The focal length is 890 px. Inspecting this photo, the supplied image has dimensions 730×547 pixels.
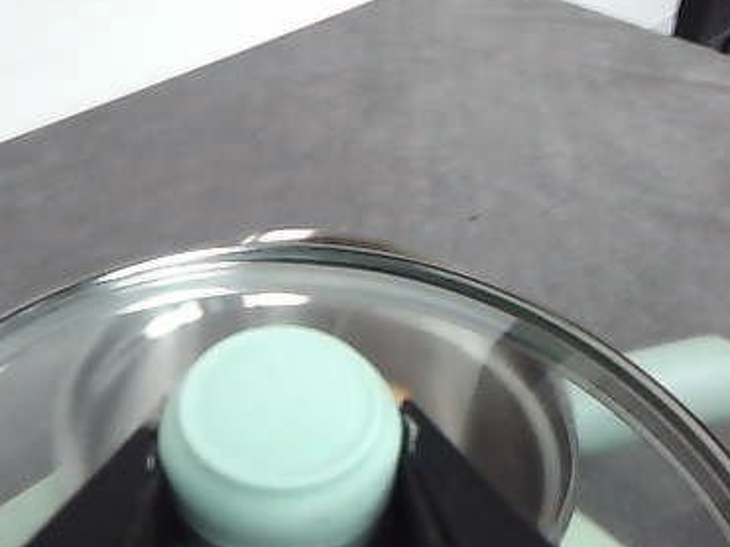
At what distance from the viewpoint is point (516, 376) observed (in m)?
0.177

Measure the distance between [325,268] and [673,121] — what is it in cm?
59.9

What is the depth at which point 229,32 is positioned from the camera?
0.741 m

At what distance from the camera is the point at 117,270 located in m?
0.178

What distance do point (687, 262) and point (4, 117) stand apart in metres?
0.468

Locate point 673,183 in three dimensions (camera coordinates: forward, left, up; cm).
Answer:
(64.9, -21.5, 6.4)

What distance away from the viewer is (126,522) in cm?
8.9

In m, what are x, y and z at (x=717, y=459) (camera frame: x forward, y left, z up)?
(0.161, -0.060, -0.031)

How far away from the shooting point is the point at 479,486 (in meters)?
0.099

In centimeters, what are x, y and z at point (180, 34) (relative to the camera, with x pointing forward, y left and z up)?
(70.2, 14.9, 19.3)

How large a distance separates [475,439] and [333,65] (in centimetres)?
61.4

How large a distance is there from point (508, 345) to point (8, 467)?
0.316 ft

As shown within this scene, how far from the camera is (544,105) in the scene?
724mm

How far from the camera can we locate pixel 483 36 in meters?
0.818

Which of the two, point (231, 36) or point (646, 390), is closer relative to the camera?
point (646, 390)

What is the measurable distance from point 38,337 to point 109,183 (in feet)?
1.446

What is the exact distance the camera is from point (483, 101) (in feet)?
2.370

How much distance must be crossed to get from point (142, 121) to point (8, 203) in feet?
0.436

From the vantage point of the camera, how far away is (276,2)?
768 mm

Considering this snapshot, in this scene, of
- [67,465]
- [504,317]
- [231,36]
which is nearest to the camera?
[67,465]

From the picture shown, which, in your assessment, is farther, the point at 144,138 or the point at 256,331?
the point at 144,138

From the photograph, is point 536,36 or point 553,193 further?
point 536,36

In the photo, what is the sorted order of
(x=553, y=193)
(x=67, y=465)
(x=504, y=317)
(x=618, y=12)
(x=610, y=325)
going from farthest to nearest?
1. (x=618, y=12)
2. (x=553, y=193)
3. (x=610, y=325)
4. (x=504, y=317)
5. (x=67, y=465)
